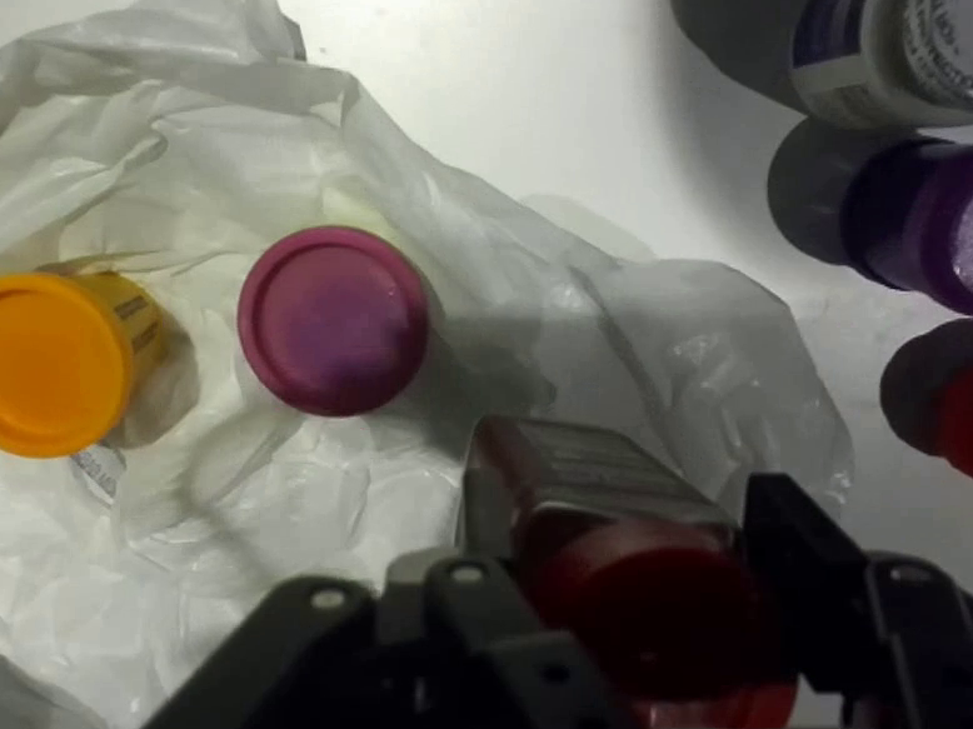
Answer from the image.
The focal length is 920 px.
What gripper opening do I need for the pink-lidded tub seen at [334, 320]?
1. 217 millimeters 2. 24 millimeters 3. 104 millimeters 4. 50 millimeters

4

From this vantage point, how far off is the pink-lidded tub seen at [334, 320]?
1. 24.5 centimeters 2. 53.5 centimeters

1

